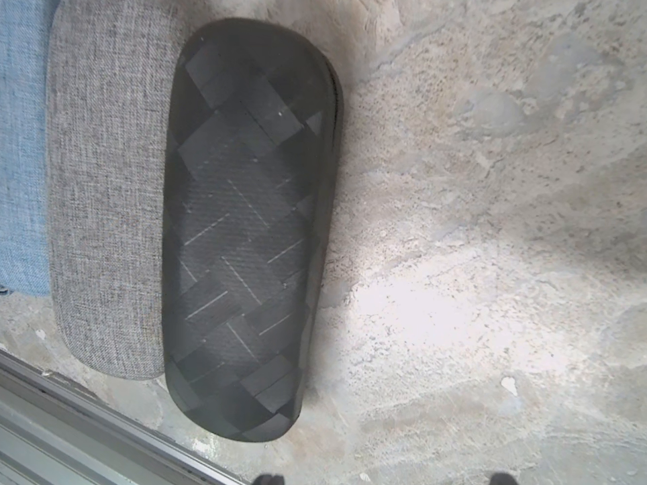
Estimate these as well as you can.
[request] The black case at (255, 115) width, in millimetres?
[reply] 61 mm
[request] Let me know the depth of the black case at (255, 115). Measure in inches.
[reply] 6 in
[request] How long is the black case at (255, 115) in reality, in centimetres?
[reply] 15 cm
